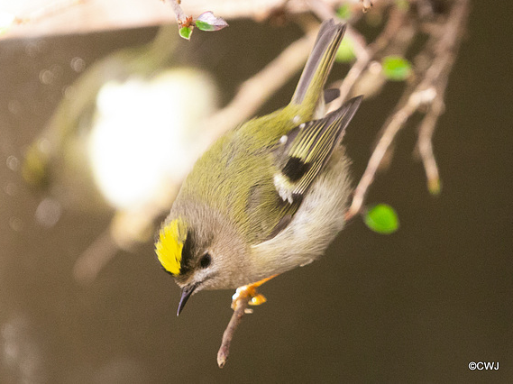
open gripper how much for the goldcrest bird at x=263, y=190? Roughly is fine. 4 centimetres
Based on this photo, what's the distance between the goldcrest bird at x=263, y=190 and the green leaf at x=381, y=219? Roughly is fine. 4 centimetres
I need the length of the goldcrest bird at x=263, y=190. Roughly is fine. 9 centimetres
